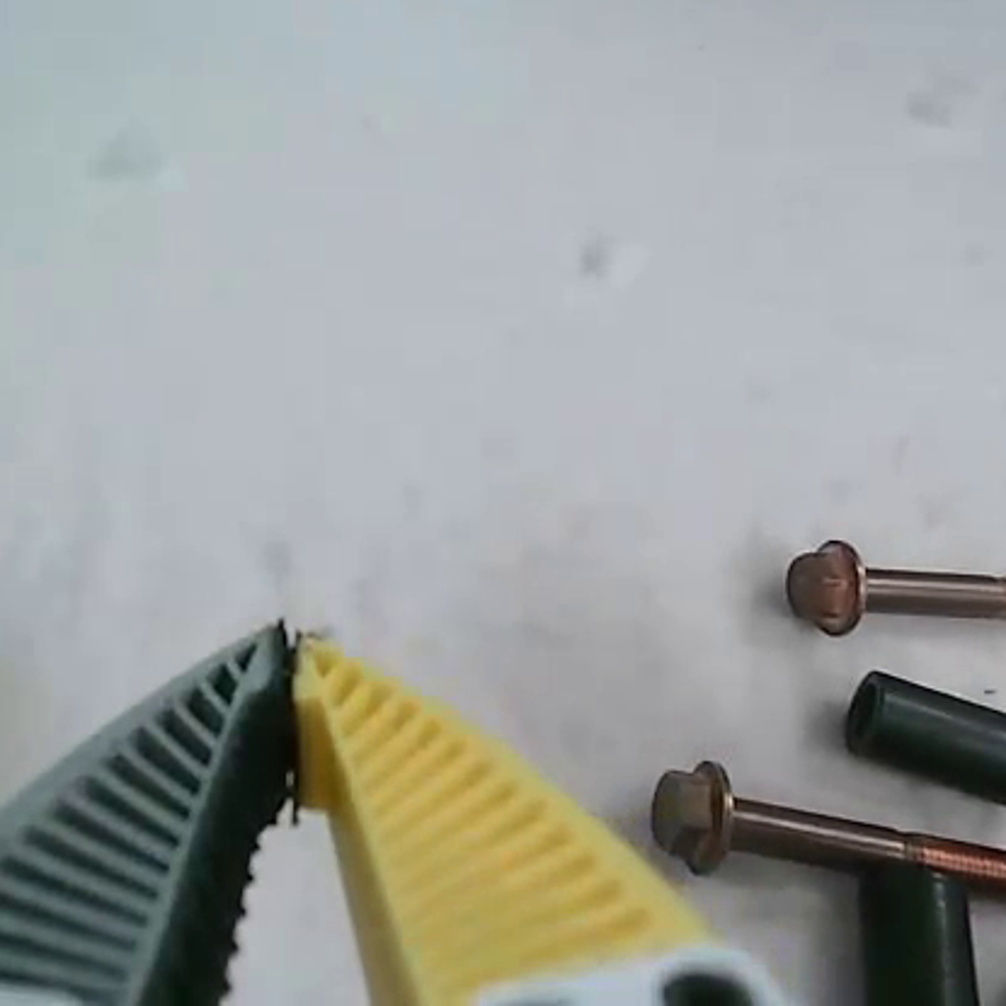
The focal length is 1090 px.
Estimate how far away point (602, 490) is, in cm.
26.8
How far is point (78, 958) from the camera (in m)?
0.081
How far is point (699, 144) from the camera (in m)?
0.344
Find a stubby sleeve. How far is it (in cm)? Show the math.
Pixel: (951, 738)
Opposite edges: (938, 782), (966, 699)
Span in pixels = sqrt((966 - 938)**2 + (782 - 699)**2) = 88 px
Physical span ~ 1.8 cm
Depth = focal length * physical span / span in pixels = 1090 * 1.8 / 88 = 22.3 cm
